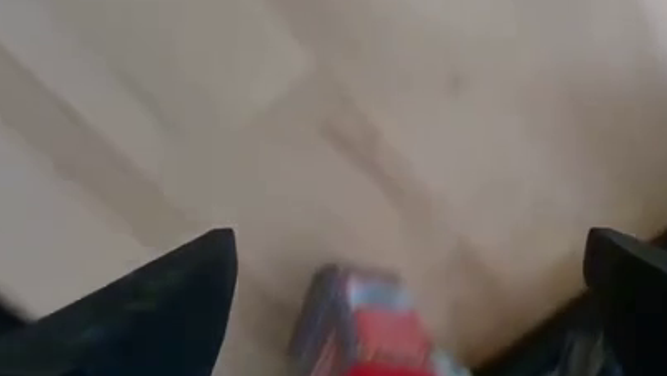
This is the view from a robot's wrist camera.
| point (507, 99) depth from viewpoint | 26.0cm |
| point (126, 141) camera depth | 24.4cm |
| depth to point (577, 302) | 31.8cm |
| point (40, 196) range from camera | 24.9cm |
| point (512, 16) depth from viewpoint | 24.3cm |
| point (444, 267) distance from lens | 29.6cm |
